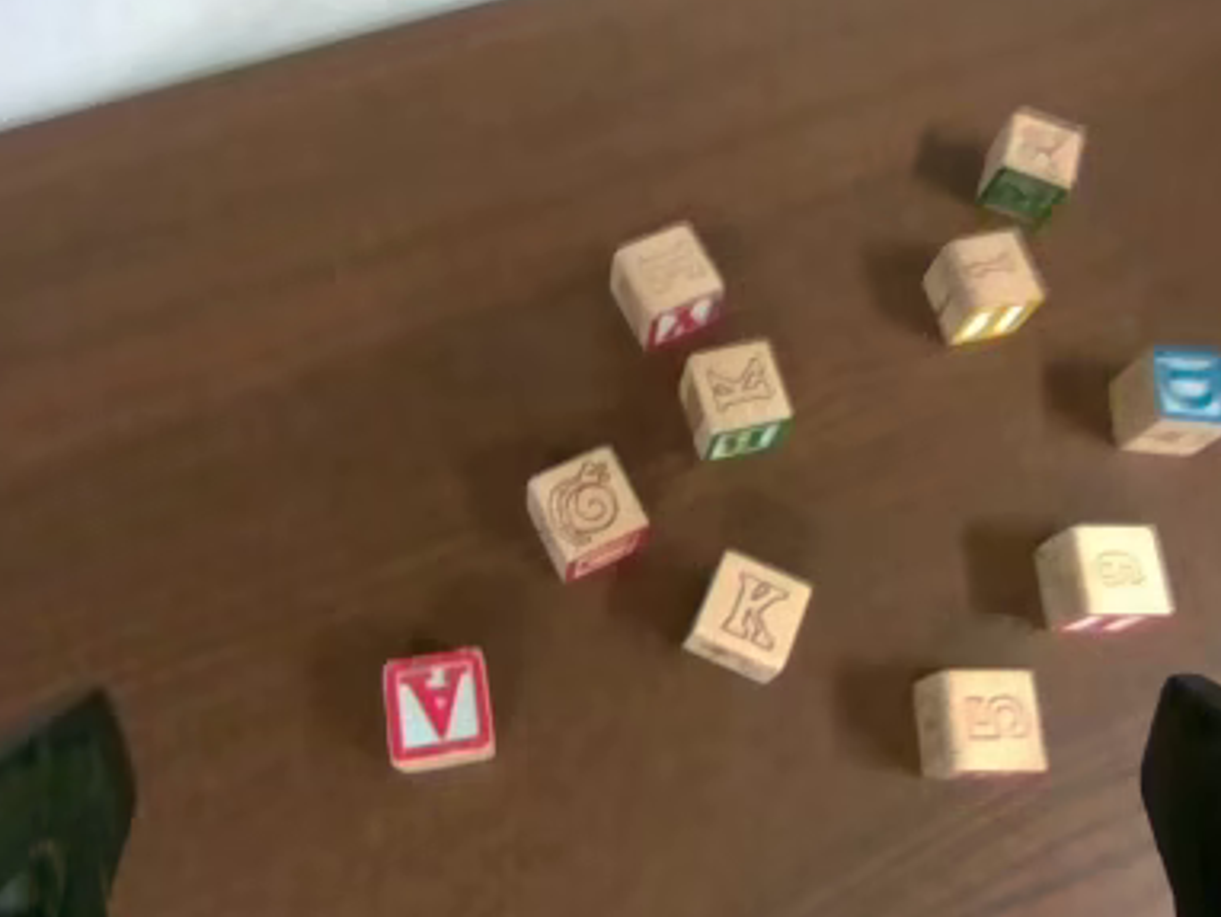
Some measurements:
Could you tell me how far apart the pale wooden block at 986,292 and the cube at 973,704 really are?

15.4 cm

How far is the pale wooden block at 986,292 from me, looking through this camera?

39.5 cm

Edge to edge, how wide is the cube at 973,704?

3.7 cm

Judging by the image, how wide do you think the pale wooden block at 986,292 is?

4.1 cm

